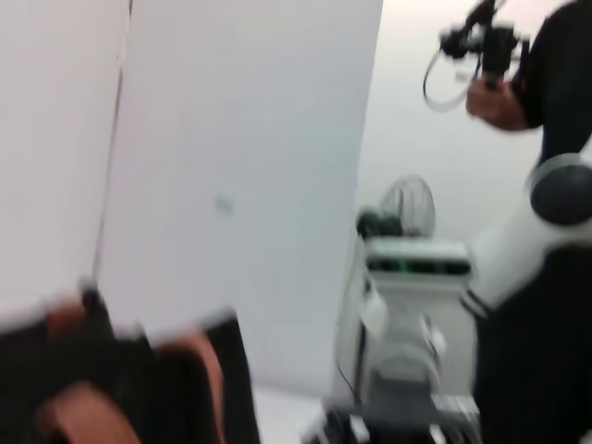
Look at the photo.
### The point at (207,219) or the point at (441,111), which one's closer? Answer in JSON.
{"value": "point at (207,219)"}

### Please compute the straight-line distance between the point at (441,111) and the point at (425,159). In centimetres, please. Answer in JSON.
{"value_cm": 24}

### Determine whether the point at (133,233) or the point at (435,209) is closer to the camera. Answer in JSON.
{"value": "point at (133,233)"}

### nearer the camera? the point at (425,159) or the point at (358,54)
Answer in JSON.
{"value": "point at (358,54)"}

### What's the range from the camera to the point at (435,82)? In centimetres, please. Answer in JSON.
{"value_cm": 276}

